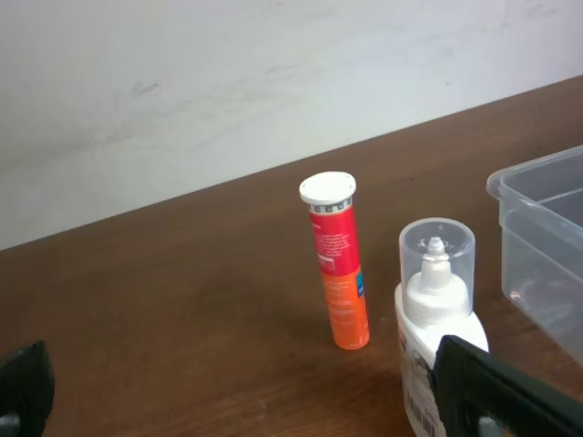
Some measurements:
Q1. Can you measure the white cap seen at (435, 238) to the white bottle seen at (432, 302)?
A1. roughly 3.2 cm

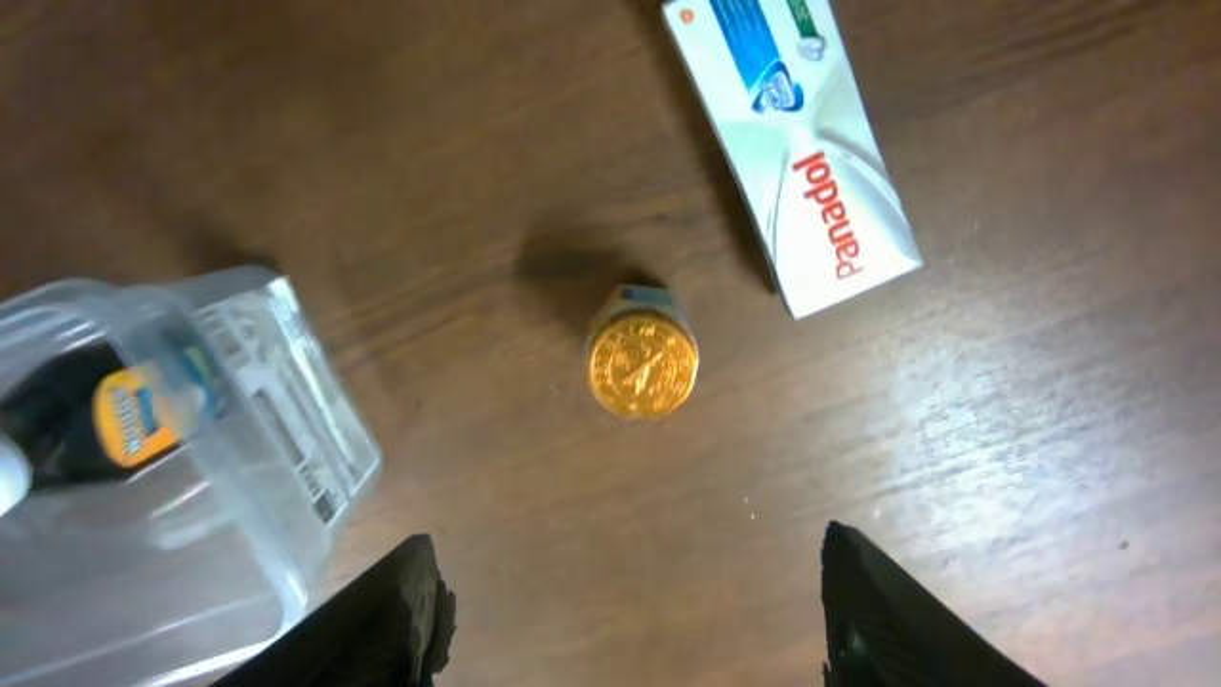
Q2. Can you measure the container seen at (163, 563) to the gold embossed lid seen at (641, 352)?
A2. roughly 23.4 cm

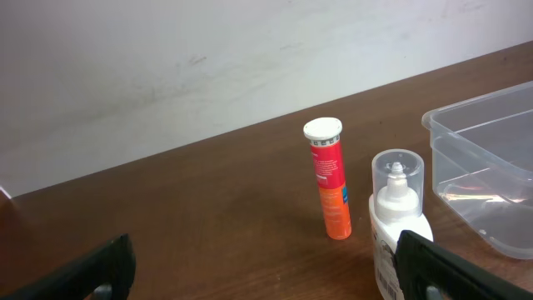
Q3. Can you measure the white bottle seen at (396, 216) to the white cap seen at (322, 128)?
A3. roughly 9.5 cm

